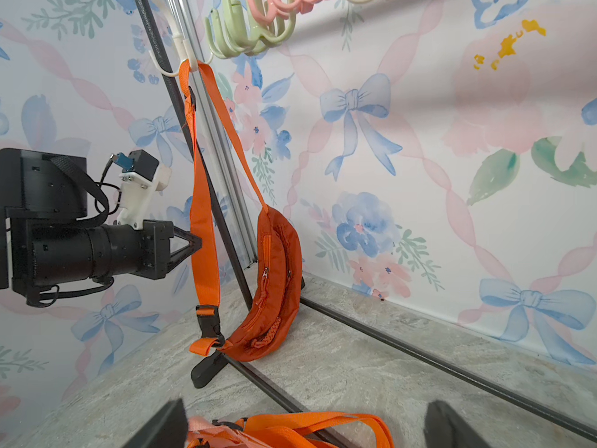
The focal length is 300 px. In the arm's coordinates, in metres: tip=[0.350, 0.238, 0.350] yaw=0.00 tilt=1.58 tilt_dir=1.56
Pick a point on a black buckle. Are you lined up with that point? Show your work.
Black buckle: pixel (208, 320)
Going straight down, the gripper lands: below the picture
Error right in the picture ≈ -0.196 m
Error up in the picture ≈ 0.311 m
Picture right, in the arm's axes = (cos(yaw), sin(yaw)) = (cos(0.00), sin(0.00)) = (1.000, 0.000)
Picture up, in the arm's axes = (-sin(yaw), cos(yaw)) = (0.000, 1.000)
Move = error right · picture right + error up · picture up = -0.196 · (1.000, 0.000) + 0.311 · (0.000, 1.000) = (-0.196, 0.311) m
New position = tip + move = (0.350, 0.238) + (-0.196, 0.311) = (0.154, 0.549) m
Length of the move = √((-0.196)² + 0.311²) = 0.368 m
Lined up (within 0.02 m)? 0.368 ≥ 0.02, so no
